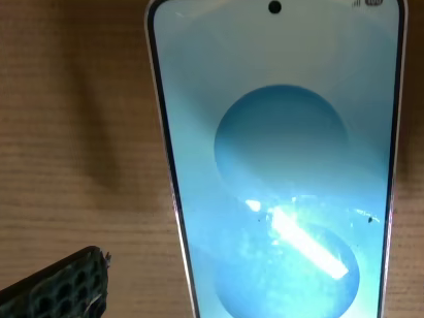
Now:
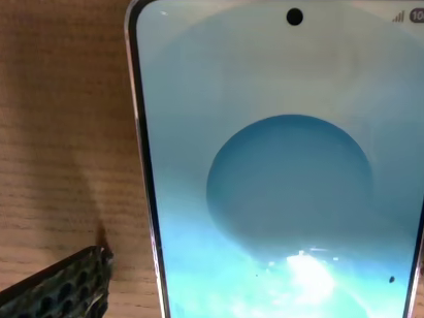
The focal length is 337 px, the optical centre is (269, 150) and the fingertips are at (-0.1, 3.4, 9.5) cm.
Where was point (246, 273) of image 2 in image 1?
[250, 220]
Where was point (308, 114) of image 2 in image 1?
[292, 83]
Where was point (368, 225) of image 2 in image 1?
[346, 175]
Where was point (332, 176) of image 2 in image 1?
[314, 134]
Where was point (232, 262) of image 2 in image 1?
[239, 211]
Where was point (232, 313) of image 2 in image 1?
[241, 255]
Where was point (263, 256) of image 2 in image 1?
[263, 204]
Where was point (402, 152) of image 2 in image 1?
[368, 112]
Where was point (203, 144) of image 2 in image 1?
[210, 112]
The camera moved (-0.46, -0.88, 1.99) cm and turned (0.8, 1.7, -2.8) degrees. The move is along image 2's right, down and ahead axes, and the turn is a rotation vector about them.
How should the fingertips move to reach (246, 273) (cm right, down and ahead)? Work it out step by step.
Same point in image 1: (250, 220)
Lens distortion: small
Corrected for the turn = (250, 220) rotated by (-0.8, -1.7, 2.8) degrees = (236, 224)
Shift in y = 224 - 273 = -49 px
Pixels from centre = 224 - 150 = 74 px
Depth = (focal length * move down - pixels from centre * move ahead) / shift = (337 * (-0.88) - 74 * 1.99) / (-49) = (-296.56 - 147.26) / (-49) = -443.82 / (-49) = 9.1 cm
Right of the camera = (x - centre x) * depth / focal length = (246 - 269) * 9.1 / 337 = -0.6 cm
Down from the camera = (y - centre y) * depth / focal length = (273 - 150) * 9.1 / 337 = 3.3 cm
From the fingertips = (right, down, depth) - fingertips = (-0.6, 3.3, 9.1) - (-0.1, 3.4, 9.5) = (-0.5, -0.1, -0.4) cm
Between the fingers? yes
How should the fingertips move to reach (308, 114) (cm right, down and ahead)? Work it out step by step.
Same point in image 1: (292, 83)
Lens distortion: small
Corrected for the turn = (292, 83) rotated by (-0.8, -1.7, 2.8) degrees = (285, 89)
Shift in y = 89 - 114 = -25 px
Pixels from centre = 89 - 150 = -61 px
Depth = (focal length * move down - pixels from centre * move ahead) / shift = (337 * (-0.88) - (-61) * 1.99) / (-25) = (-296.56 - (-121.39)) / (-25) = -175.17 / (-25) = 7.0 cm
Right of the camera = (x - centre x) * depth / focal length = (308 - 269) * 7.0 / 337 = 0.8 cm
Down from the camera = (y - centre y) * depth / focal length = (114 - 150) * 7.0 / 337 = -0.7 cm
From the fingertips = (right, down, depth) - fingertips = (0.8, -0.7, 7.0) - (-0.1, 3.4, 9.5) = (0.9, -4.1, -2.5) cm
Between the fingers? no
